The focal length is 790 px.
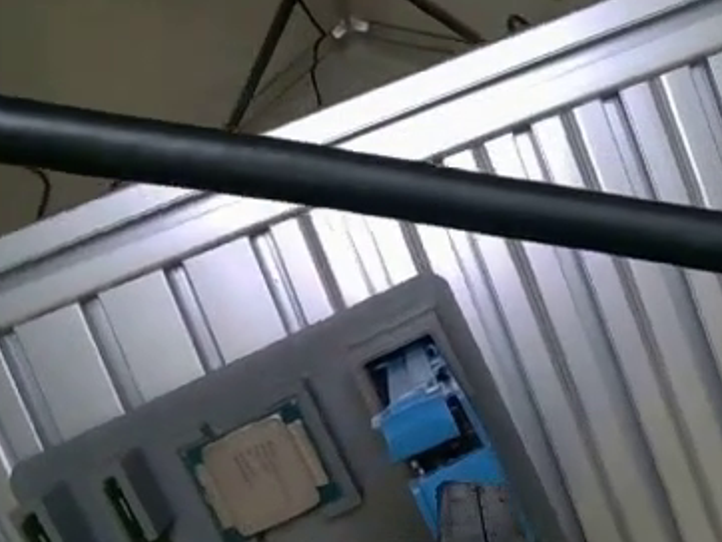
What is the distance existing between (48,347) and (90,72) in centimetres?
98.9

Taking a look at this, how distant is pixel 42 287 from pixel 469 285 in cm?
18.2

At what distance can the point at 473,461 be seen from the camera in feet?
0.571

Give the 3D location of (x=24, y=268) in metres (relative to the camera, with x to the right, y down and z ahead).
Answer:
(-0.143, -0.001, 0.345)

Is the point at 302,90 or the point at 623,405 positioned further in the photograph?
the point at 302,90

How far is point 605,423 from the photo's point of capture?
332mm

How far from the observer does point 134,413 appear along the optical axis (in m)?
0.337

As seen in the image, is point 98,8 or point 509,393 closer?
point 509,393

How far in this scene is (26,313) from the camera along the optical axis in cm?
34.4

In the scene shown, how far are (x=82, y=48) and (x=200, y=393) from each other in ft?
3.424

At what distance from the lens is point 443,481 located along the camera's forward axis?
0.168 meters

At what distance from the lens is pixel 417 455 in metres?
0.177

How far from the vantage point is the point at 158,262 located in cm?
34.1

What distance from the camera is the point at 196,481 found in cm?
32.6

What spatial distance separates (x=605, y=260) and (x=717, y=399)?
0.079m

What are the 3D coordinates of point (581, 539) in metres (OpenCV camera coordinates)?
(0.097, 0.118, 0.335)

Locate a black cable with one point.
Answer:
(377, 186)
